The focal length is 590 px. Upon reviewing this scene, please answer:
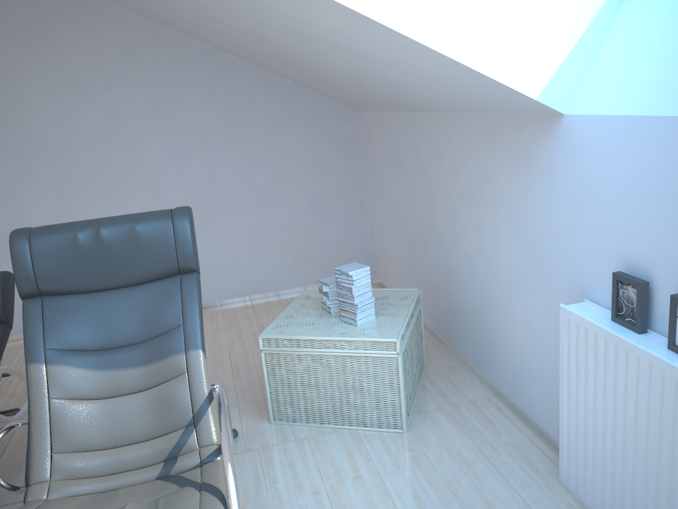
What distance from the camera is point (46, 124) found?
14.6 ft

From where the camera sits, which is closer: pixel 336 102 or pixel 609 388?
pixel 609 388

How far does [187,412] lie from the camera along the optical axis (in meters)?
2.29

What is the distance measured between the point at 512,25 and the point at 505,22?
3 centimetres

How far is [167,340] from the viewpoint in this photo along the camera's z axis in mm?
2394

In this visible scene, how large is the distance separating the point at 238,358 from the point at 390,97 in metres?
1.98

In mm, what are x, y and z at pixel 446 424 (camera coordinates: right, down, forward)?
(546, 861, 2978)

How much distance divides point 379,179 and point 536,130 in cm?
234

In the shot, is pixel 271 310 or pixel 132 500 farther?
pixel 271 310

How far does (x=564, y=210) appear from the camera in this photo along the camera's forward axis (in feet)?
7.75

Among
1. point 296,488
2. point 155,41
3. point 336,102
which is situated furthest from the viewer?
point 336,102

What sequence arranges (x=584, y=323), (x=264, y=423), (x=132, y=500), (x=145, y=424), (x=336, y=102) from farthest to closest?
(x=336, y=102)
(x=264, y=423)
(x=145, y=424)
(x=584, y=323)
(x=132, y=500)

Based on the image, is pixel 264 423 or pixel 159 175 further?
pixel 159 175

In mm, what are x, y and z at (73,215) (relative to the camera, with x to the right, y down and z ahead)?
(-2093, -306, 4634)

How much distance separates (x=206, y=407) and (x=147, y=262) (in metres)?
0.67

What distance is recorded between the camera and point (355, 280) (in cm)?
295

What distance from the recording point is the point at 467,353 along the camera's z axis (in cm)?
354

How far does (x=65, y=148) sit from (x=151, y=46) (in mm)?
1023

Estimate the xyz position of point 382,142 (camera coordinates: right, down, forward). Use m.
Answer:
(0.33, -0.86, 4.51)

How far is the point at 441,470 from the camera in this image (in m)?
2.63

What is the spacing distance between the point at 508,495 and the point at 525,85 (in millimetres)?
1646

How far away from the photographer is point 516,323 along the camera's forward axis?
9.48 feet

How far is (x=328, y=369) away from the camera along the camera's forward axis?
2966mm
